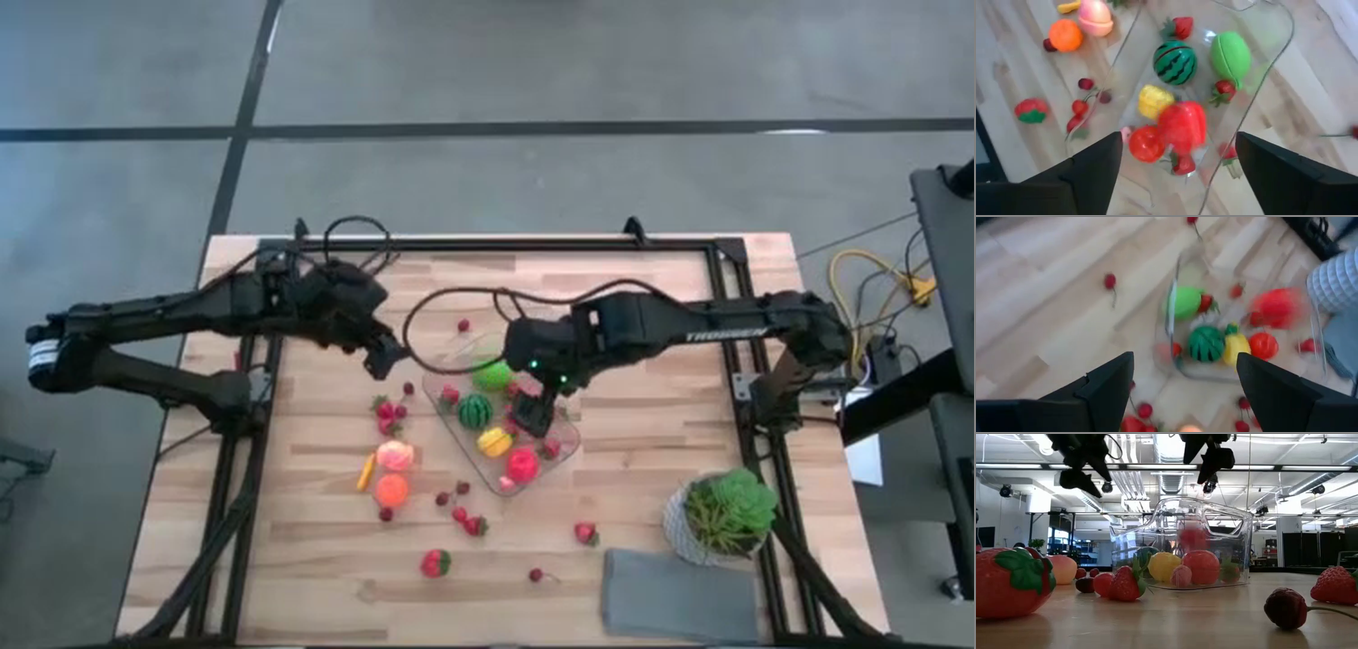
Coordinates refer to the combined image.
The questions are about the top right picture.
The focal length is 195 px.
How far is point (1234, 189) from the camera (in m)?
0.292
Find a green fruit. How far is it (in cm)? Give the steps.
Pixel: (1230, 57)
Edge pixels: (1211, 43), (1248, 69)
Apparent span = √((1248 − 1211)² + (69 − 43)²) = 45 px
True span ≈ 6.1 cm
Depth = focal length × true span / apparent span = 195 × 6.1 / 45 = 26.4 cm
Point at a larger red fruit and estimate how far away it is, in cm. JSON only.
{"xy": [1182, 126], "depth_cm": 25.1}
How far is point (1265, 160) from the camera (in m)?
0.082
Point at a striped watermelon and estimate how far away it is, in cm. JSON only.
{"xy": [1174, 62], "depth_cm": 25.6}
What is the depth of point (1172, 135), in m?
0.256
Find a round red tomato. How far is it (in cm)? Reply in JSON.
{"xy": [1146, 143], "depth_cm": 27.3}
